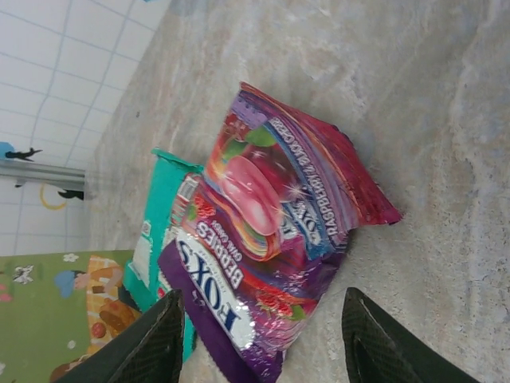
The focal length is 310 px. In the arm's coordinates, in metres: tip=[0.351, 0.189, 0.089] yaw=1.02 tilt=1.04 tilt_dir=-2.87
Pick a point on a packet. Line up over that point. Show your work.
Packet: at (279, 199)
Going straight down, the gripper lands at: (398, 285)
Offset right in the picture ≈ -0.042 m
Offset up in the picture ≈ 0.041 m
Picture right, in the arm's axes = (cos(yaw), sin(yaw)) = (cos(1.02), sin(1.02)) = (0.523, 0.852)
Picture up, in the arm's axes = (-sin(yaw), cos(yaw)) = (-0.852, 0.523)
Move = offset right × picture right + offset up × picture up = -0.042 × (0.523, 0.852) + 0.041 × (-0.852, 0.523) = (-0.057, -0.014) m
Goal = tip + move = (0.351, 0.189) + (-0.057, -0.014) = (0.294, 0.175) m
Length of the move = √((-0.057)² + (-0.014)²) = 0.059 m
Already lined up (within 0.02 m)? 0.059 ≥ 0.02, so no
